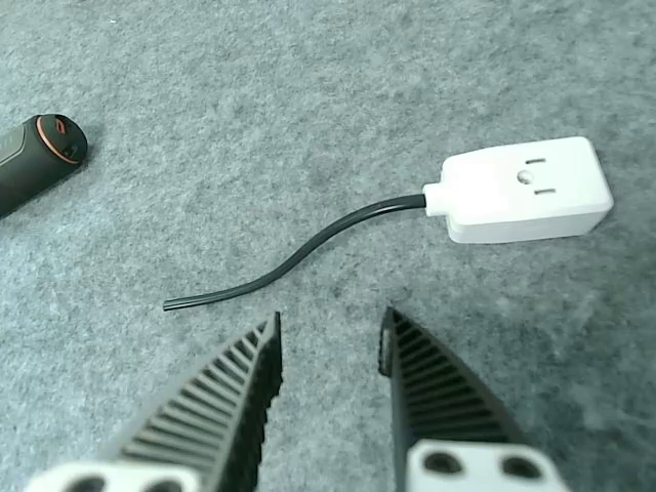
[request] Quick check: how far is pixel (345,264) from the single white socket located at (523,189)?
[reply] 7.1 cm.
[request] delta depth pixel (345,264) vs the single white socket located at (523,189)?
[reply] 2.8 cm.
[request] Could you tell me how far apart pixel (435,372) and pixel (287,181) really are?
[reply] 13.5 cm.
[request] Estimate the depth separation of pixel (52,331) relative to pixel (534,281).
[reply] 5.0 cm.
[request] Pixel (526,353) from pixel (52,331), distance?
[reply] 20.5 cm.
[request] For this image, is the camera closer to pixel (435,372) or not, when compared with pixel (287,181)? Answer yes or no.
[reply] Yes.
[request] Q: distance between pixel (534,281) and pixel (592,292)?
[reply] 1.9 cm.
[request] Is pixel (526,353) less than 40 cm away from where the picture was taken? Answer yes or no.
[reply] Yes.
